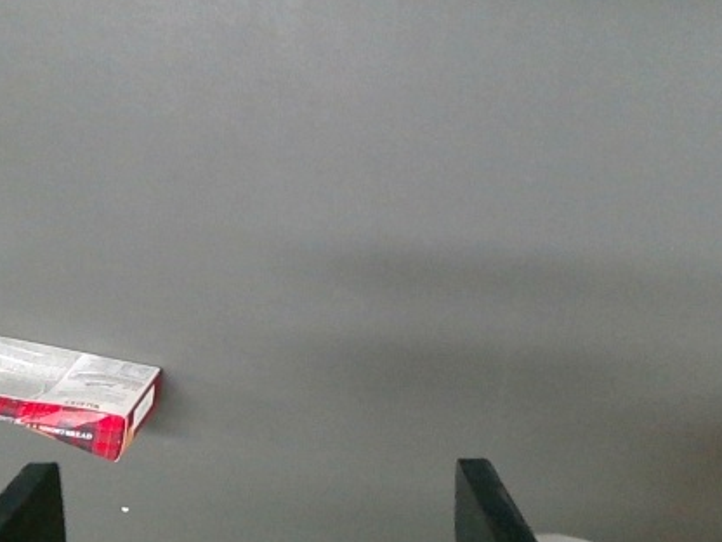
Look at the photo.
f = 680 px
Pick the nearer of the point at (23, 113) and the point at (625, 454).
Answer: The point at (23, 113).
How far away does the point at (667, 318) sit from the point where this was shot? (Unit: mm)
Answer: 599mm.
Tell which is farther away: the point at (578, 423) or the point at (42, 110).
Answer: The point at (578, 423).
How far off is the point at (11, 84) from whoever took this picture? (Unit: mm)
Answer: 536mm.
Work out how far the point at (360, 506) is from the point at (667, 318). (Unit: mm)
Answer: 324mm.
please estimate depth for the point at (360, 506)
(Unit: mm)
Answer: 648mm.
